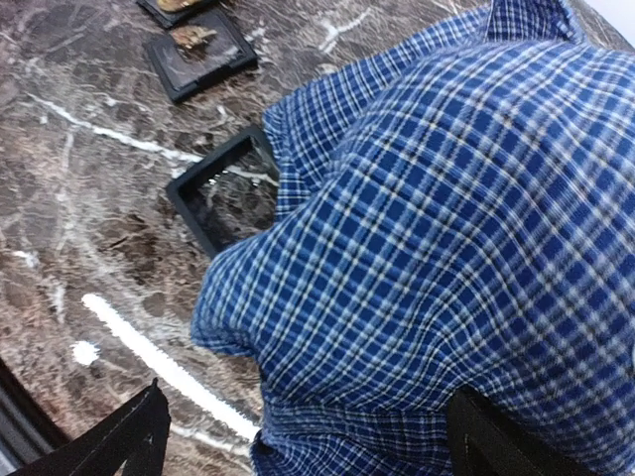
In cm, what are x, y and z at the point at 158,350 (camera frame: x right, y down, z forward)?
(-9.3, 7.0, 19.0)

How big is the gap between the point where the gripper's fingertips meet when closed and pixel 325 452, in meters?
0.038

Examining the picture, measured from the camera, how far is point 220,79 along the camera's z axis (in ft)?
0.728

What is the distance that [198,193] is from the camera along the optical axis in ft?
0.681

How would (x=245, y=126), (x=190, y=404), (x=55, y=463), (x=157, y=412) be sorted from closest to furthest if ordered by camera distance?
1. (x=55, y=463)
2. (x=157, y=412)
3. (x=190, y=404)
4. (x=245, y=126)

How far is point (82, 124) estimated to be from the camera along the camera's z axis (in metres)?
0.216

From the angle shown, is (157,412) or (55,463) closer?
(55,463)

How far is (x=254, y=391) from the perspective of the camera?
188 mm

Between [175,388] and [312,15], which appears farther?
[312,15]

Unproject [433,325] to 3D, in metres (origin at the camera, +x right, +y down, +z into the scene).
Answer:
(0.033, 0.023, 0.083)

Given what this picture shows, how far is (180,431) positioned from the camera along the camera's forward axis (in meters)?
0.181

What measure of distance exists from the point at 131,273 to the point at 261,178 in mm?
104

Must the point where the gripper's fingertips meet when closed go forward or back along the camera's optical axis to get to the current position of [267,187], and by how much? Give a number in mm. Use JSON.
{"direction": "forward", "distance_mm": 116}

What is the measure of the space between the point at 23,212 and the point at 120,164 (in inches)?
3.87

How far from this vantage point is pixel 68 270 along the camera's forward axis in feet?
0.644

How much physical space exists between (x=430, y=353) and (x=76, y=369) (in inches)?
8.84

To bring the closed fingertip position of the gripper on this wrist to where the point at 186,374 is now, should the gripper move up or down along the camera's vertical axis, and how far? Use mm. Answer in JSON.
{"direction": "down", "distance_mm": 31}

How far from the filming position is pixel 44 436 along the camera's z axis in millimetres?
172

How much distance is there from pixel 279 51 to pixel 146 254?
17.5 cm

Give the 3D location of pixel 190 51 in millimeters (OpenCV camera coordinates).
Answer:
(-89, -142, 220)

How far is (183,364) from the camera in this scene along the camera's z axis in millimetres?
189

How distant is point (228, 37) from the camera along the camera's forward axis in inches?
8.86

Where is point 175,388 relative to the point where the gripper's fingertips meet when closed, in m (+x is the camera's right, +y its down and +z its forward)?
(-0.083, 0.041, 0.093)

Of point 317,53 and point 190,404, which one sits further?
point 317,53

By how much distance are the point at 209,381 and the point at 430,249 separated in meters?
0.165

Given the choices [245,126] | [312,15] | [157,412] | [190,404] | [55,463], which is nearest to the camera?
[55,463]
